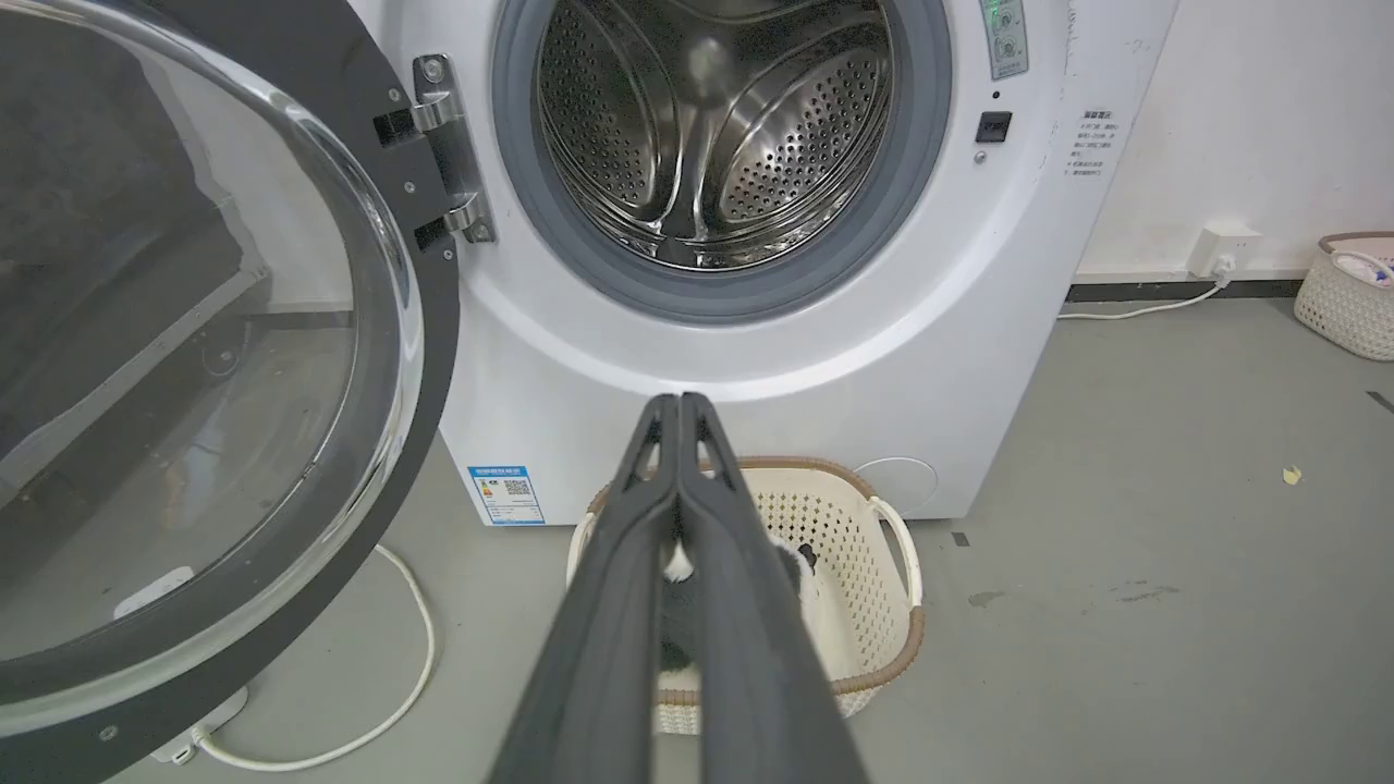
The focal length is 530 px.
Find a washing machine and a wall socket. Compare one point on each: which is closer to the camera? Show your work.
Washing machine: pixel (370, 284), depth ≈ 32.5 cm
Wall socket: pixel (1226, 241), depth ≈ 94.0 cm
Compare the depths: 32.5 < 94.0
Answer: washing machine
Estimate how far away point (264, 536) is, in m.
0.32
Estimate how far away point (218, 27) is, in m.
0.23
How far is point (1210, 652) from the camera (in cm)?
55.1
